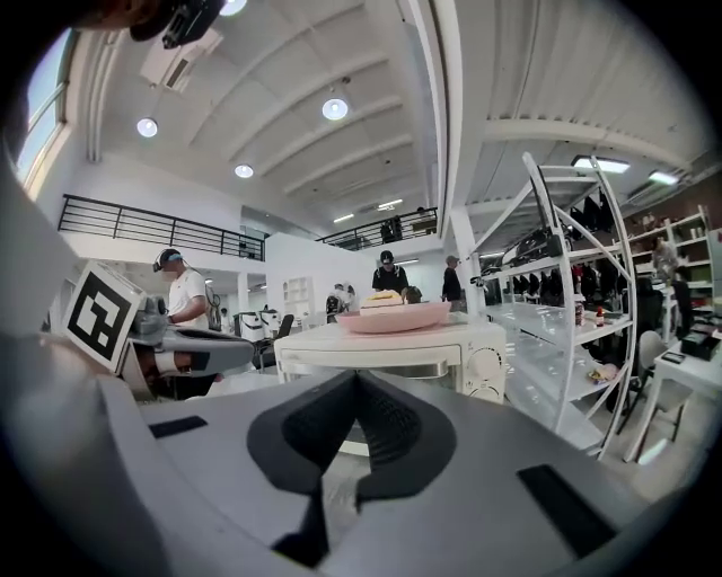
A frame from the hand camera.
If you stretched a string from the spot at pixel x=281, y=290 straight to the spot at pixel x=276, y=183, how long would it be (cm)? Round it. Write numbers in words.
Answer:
four hundred twenty-five centimetres
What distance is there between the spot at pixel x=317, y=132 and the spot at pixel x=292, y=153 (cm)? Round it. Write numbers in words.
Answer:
one hundred eleven centimetres
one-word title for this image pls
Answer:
Workshop
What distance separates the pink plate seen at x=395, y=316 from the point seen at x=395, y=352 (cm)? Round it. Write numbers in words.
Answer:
six centimetres
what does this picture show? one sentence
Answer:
A wide-angle gripper camera view of a pink plate on top of a cream-white appliance, with people and shelving in a large white indoor space behind it.
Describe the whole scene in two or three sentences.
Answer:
A fisheye view looks past a grey gripper with black fingers toward a pink plate resting on a cream-white appliance with a dial. Behind it is a bright white room with a curved ceiling, hanging lights and an upper level with black railings. Several people are standing around, and white metal shelving holding various items is on the right.
